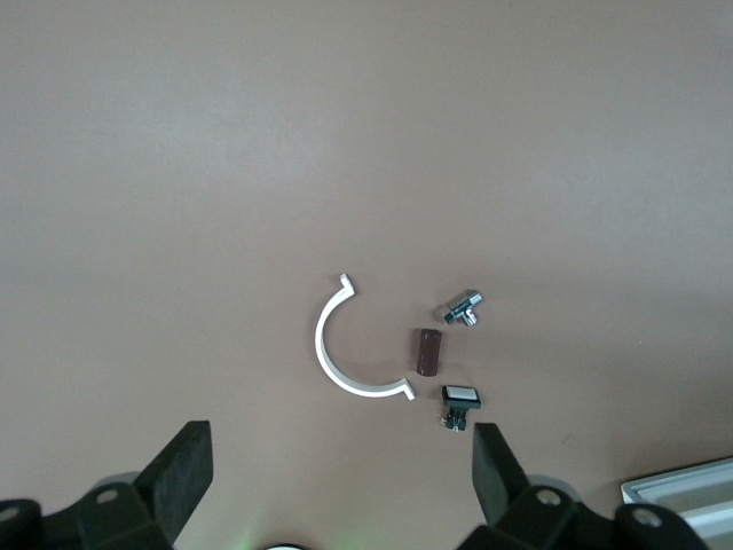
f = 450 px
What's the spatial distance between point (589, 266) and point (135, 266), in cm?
62.7 centimetres
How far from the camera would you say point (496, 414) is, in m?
0.649 metres
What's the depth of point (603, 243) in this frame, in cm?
60.2 centimetres
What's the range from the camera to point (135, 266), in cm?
61.4 centimetres
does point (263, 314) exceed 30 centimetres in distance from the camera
yes
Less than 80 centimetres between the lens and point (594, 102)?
yes
